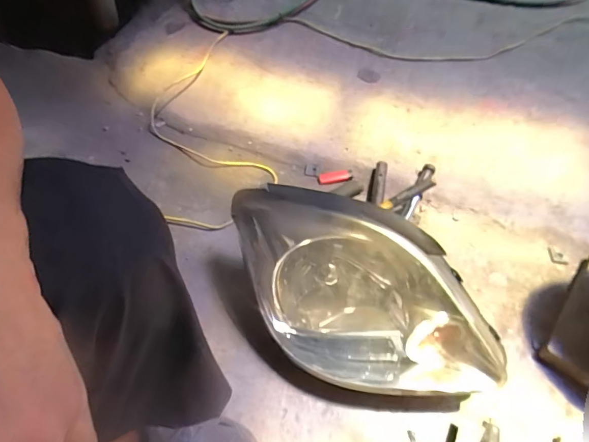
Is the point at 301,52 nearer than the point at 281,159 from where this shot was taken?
No

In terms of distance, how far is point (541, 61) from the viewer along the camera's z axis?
42.41 inches

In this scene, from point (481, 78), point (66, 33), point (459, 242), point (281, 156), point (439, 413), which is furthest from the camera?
point (66, 33)

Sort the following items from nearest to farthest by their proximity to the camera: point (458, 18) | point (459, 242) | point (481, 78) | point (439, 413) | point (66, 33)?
point (439, 413), point (459, 242), point (481, 78), point (458, 18), point (66, 33)

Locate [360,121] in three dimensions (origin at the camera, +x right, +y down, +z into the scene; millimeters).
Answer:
(158, -242, 995)

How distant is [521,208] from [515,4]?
2.422 ft

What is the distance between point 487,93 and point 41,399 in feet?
3.759

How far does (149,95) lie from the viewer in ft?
3.300

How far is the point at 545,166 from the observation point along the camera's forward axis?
95.2 cm

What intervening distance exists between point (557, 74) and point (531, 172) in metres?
0.331

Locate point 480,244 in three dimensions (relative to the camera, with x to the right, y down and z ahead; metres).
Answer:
(0.383, 0.049, 0.859)

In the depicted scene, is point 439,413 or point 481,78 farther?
point 481,78

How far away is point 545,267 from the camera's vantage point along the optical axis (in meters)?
0.827

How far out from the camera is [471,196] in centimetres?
91.7

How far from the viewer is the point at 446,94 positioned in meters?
1.047

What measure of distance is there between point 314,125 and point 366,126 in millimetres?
127

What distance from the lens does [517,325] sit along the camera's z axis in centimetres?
74.3

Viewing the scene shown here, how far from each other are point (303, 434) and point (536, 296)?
50.6 centimetres

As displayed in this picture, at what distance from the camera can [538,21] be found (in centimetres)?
116.9

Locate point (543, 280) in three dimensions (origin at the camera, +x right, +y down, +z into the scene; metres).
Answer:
(0.482, 0.116, 0.810)

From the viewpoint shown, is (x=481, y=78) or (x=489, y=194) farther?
(x=481, y=78)

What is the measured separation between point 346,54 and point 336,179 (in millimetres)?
394

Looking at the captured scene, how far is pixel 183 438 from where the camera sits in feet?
1.738
